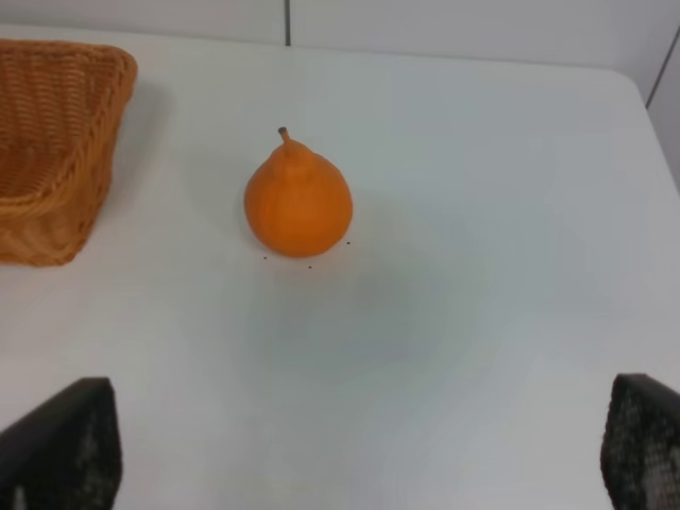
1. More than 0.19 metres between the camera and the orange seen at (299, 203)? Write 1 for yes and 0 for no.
1
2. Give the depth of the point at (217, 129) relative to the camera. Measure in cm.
The depth is 60.0 centimetres.
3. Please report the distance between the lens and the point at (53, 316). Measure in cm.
I'd say 46.0 centimetres.
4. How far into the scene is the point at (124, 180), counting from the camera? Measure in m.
I'd say 0.556 metres.
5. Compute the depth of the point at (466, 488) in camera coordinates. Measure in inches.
Looks like 14.6 inches.
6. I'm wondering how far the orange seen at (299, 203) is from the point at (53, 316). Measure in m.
My estimate is 0.193 metres.
